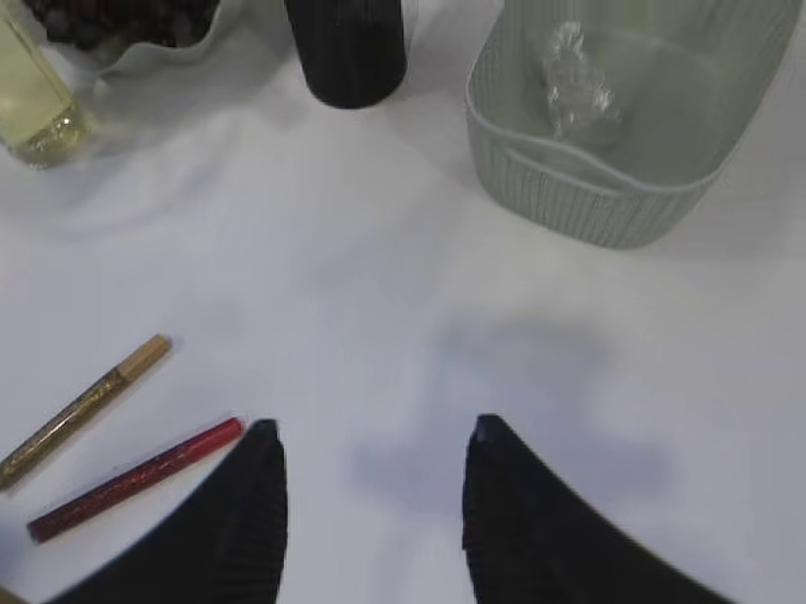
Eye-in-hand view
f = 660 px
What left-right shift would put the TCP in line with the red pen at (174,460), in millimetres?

That's 112 millimetres left.

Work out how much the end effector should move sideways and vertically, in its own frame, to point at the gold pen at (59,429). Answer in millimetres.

The gripper should go 187 millimetres left and 169 millimetres down.

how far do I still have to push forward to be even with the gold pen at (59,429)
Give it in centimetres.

The gold pen at (59,429) is 24.4 centimetres ahead.

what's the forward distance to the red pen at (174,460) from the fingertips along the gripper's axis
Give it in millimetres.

About 219 millimetres along the axis.

